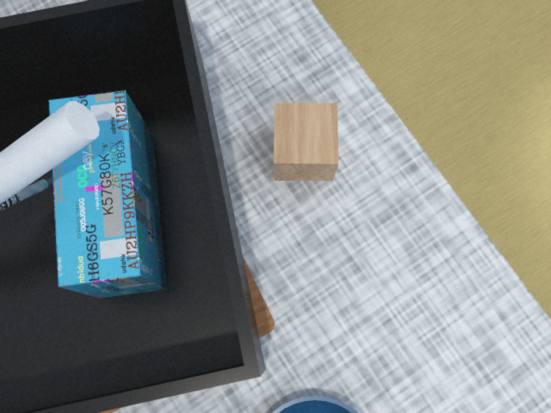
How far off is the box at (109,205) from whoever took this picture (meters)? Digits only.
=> 0.401
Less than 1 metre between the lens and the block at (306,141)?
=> Yep
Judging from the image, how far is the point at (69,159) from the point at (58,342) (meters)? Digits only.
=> 0.154
